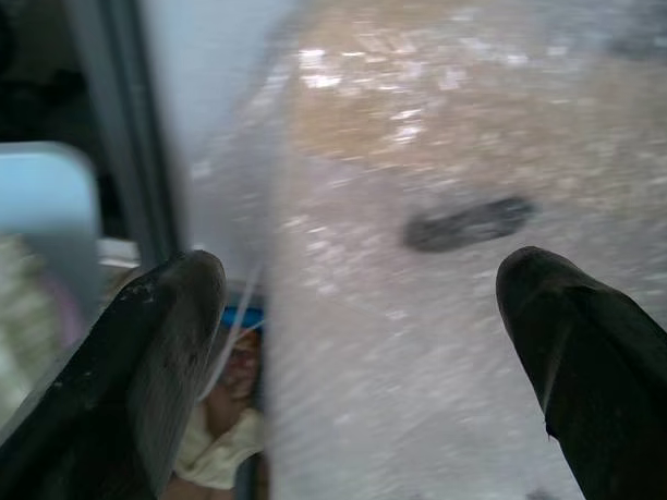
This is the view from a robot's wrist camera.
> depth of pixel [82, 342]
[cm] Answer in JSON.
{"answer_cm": 6.4}
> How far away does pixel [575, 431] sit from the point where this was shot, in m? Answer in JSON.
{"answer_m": 0.073}
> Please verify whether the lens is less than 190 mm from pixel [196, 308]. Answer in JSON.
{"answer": true}
